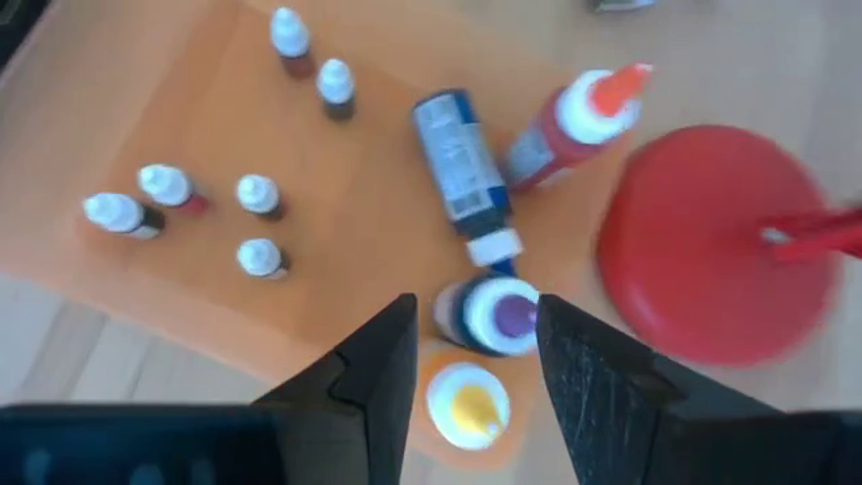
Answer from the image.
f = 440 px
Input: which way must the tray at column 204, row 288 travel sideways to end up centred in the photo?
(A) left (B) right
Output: (B)
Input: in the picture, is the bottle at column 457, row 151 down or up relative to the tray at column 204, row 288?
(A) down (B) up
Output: (B)
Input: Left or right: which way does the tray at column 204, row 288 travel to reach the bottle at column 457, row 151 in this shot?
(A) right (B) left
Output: (A)
